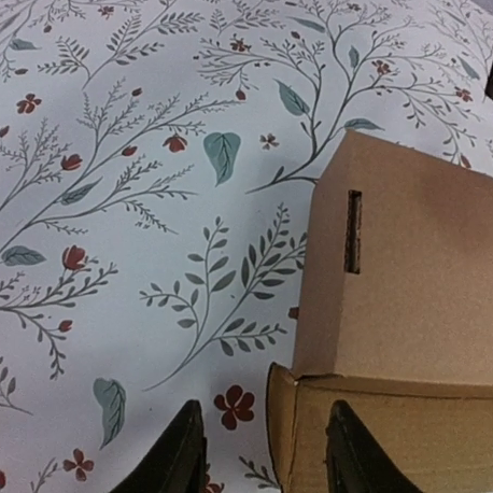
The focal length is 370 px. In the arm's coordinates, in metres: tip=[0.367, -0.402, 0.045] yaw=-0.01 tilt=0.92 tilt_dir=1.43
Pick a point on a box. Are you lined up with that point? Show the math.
Box: pixel (455, 305)
Going straight down, the gripper lands at: (246, 414)
Offset right in the image: about 0.063 m
Offset up in the image: about 0.033 m
Image right, in the arm's axes = (cos(yaw), sin(yaw)) = (cos(-0.01), sin(-0.01)) = (1.000, -0.010)
Image up, in the arm's axes = (-sin(yaw), cos(yaw)) = (0.010, 1.000)
Move = offset right * image right + offset up * image up = 0.063 * (1.000, -0.010) + 0.033 * (0.010, 1.000) = (0.063, 0.032) m
Goal = tip + move = (0.367, -0.402) + (0.063, 0.032) = (0.430, -0.370) m
Distance to move = sqrt(0.063^2 + 0.032^2) = 0.071 m
Lined up (within 0.02 m)? 0.071 >= 0.02, so no
